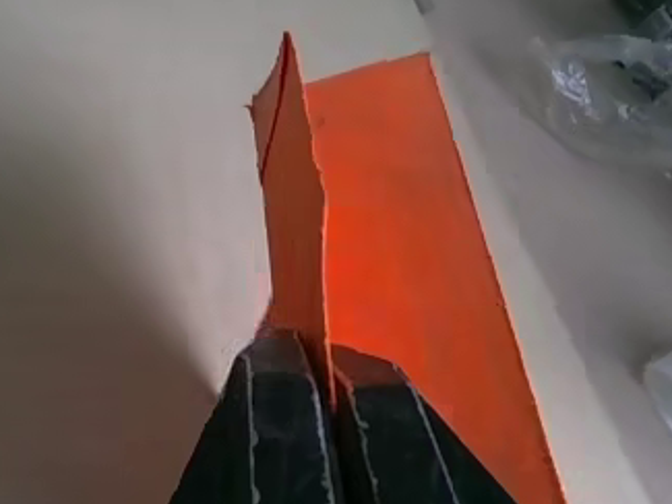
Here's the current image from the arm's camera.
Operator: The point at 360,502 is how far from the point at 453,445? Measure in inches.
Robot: 0.4 inches
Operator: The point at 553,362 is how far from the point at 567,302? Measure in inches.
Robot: 1.2 inches
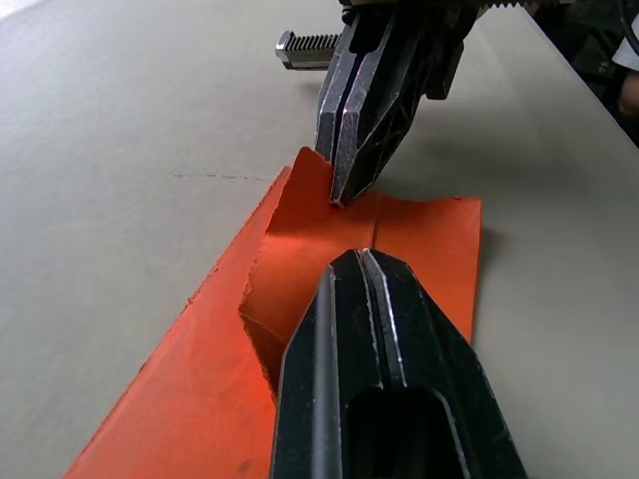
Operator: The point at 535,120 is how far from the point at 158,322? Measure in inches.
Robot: 7.6 inches
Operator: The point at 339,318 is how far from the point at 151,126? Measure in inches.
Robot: 5.4 inches
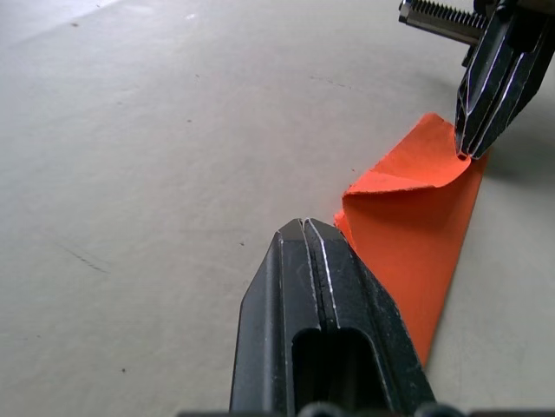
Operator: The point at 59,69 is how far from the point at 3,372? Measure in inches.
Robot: 5.5 inches
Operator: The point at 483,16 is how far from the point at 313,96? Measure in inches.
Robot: 3.8 inches
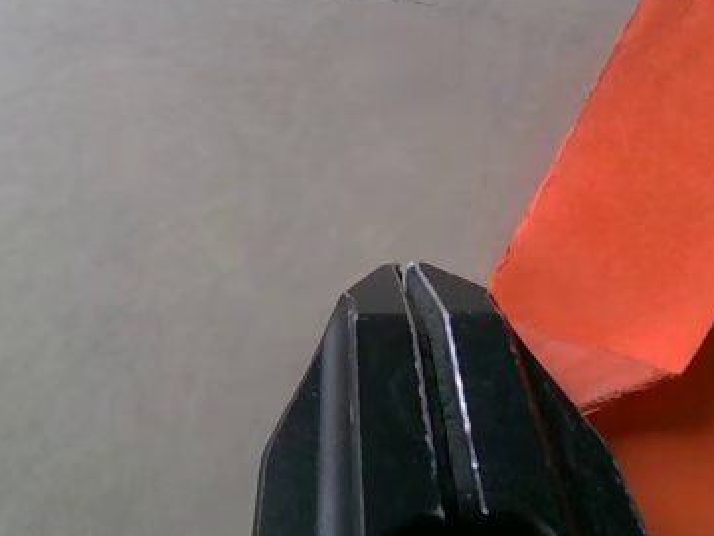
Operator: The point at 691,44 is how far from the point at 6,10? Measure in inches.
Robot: 4.9 inches
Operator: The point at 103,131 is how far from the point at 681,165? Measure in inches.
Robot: 3.6 inches
